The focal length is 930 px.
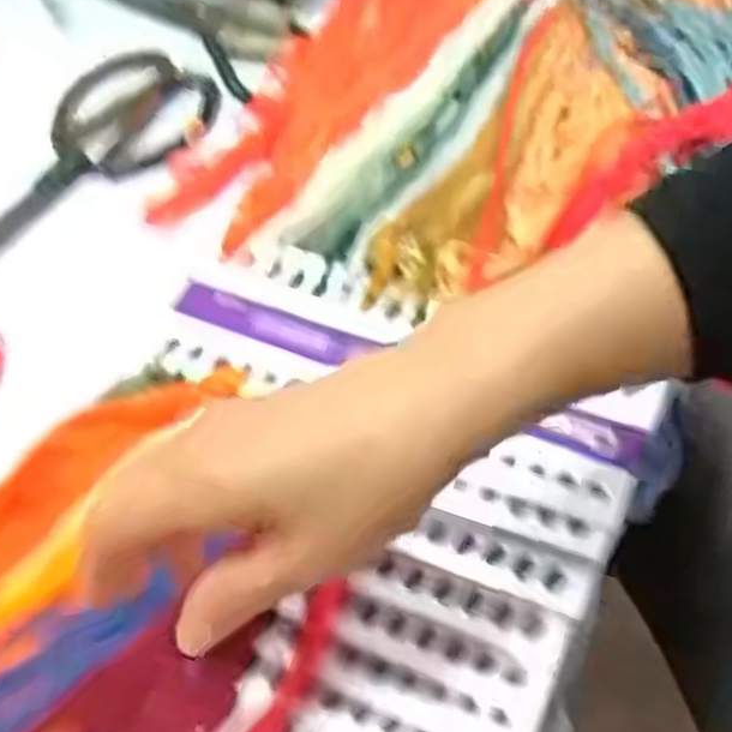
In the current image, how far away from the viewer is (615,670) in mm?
967

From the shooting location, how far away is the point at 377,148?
0.50 metres

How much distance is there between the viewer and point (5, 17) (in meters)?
0.63

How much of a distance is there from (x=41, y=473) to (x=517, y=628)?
0.23 m

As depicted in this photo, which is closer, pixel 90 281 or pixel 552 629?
pixel 552 629

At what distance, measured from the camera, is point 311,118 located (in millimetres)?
546

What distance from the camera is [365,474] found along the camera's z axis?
27.3 centimetres

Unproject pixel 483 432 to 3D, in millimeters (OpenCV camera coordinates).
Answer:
(35, 20, 274)

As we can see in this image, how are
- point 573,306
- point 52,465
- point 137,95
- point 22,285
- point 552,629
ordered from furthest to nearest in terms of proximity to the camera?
point 137,95, point 22,285, point 52,465, point 552,629, point 573,306

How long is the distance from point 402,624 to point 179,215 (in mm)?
287

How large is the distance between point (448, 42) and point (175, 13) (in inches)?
8.85

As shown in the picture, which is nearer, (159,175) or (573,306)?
(573,306)

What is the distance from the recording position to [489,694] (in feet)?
1.22

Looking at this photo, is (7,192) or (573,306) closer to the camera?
(573,306)

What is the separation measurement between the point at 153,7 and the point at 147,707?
48.5cm

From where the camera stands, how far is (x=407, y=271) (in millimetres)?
462

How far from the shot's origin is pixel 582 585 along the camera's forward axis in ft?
1.24

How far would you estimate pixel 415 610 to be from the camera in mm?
386

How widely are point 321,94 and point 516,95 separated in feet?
0.38

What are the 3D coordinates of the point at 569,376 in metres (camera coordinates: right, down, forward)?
(0.061, 0.003, 0.276)

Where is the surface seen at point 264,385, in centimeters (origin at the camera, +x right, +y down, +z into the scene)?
(-4.7, 1.0, 44.2)

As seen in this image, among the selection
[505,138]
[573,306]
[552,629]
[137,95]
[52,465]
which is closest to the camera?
[573,306]

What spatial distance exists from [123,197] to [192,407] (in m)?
0.20
